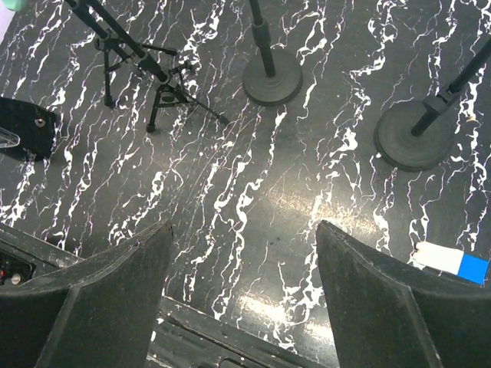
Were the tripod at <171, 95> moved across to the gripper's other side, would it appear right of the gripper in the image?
Yes
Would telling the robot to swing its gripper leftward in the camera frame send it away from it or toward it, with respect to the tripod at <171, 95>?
Toward it
